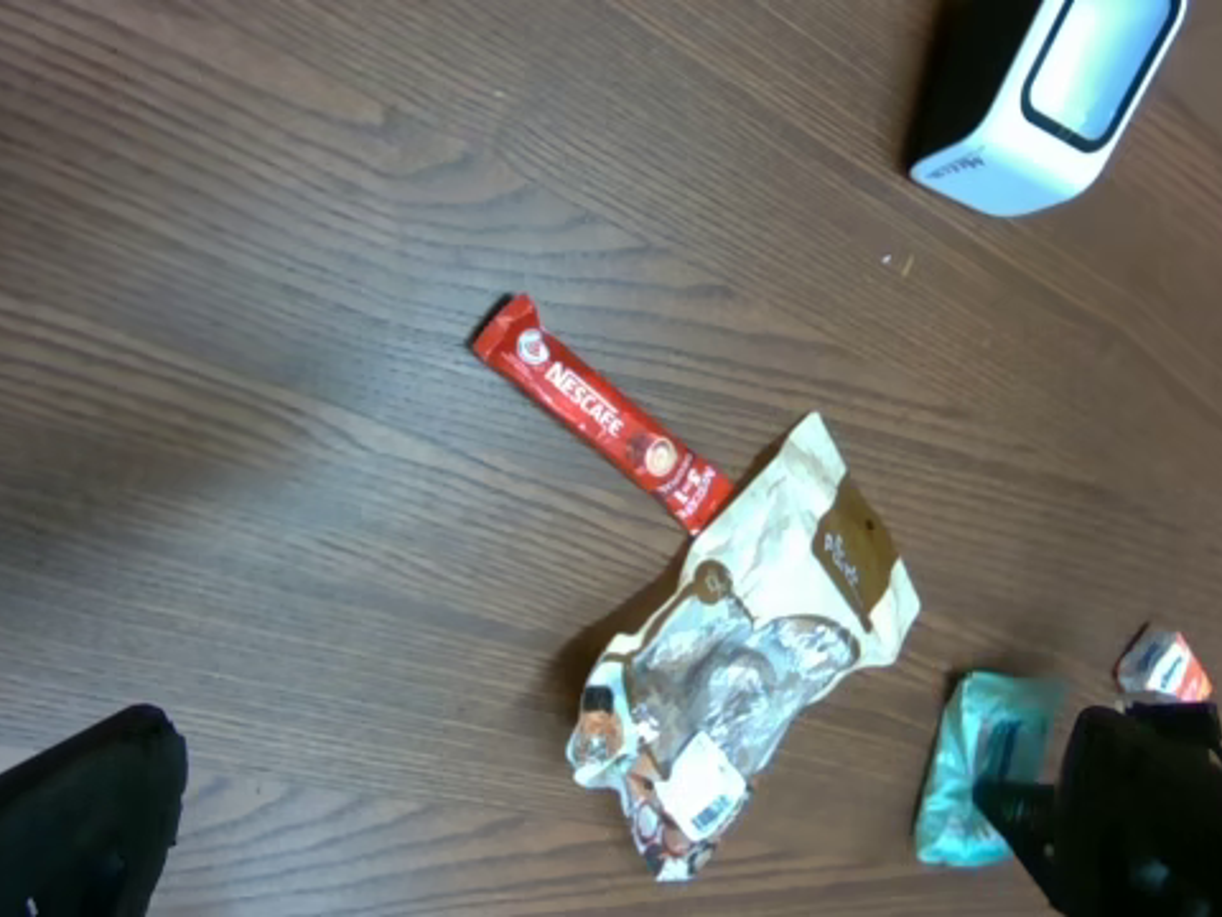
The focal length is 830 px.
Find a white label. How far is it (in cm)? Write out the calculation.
Position in the image: (703, 788)
Opposite edges: (672, 817), (726, 763)
Apparent span = √((726 − 672)² + (817 − 763)²) = 76 px
Actual span ≈ 3.8 cm
Depth = focal length × actual span ÷ apparent span = 830 × 3.8 ÷ 76 = 41.5 cm
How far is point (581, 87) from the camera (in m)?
0.372
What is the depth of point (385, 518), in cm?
35.9
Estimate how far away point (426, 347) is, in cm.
35.7
